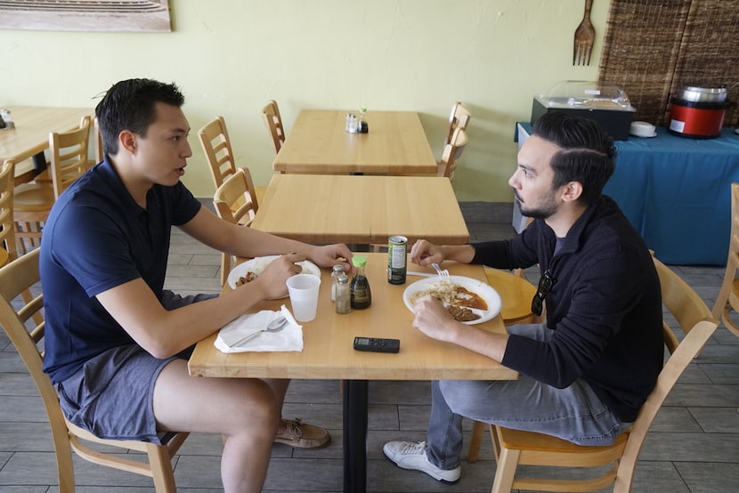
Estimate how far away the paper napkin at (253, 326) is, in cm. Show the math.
Edges: (215, 338), (303, 336)
Real size ≈ 19.4 cm
Size in pixels = √((303 − 215)² + (338 − 336)²) = 88 px
Focal length ≈ 550 px
Distance from the camera = focal length × real size / size in pixels = 550 × 19.4 / 88 = 121.2 cm
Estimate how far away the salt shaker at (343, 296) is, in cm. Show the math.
Edges: (342, 273), (342, 314)
Real size ≈ 9.8 cm
Size in pixels = 314 − 273 = 41 px
Distance from the camera = focal length × real size / size in pixels = 550 × 9.8 / 41 = 131.5 cm
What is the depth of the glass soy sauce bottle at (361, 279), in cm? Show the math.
Edges: (361, 254), (361, 309)
Real size ≈ 13.6 cm
Size in pixels = 309 − 254 = 55 px
Distance from the camera = focal length × real size / size in pixels = 550 × 13.6 / 55 = 136.0 cm
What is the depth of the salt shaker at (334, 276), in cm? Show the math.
Edges: (339, 264), (331, 300)
Real size ≈ 9.3 cm
Size in pixels = √((339 − 331)² + (300 − 264)²) = 37 px
Distance from the camera = focal length × real size / size in pixels = 550 × 9.3 / 37 = 138.2 cm
